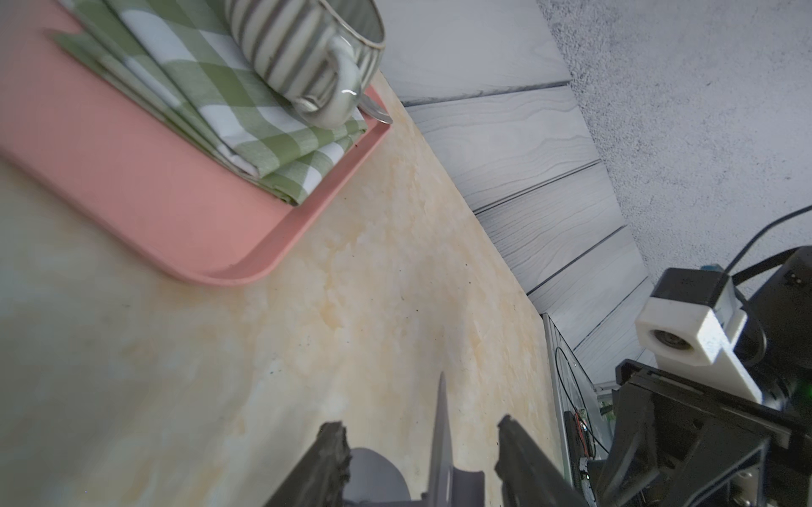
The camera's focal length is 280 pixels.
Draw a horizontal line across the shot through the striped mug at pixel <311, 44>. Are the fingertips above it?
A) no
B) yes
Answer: A) no
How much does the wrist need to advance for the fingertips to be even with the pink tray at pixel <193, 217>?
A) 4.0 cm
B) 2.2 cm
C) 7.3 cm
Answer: C) 7.3 cm
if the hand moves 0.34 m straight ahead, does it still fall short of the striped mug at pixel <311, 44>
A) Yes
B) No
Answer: B) No
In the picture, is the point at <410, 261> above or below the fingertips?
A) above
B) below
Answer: A) above
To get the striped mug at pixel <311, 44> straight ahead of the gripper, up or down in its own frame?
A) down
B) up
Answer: B) up
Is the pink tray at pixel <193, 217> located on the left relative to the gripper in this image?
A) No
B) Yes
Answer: B) Yes
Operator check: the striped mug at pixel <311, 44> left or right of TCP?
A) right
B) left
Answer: B) left
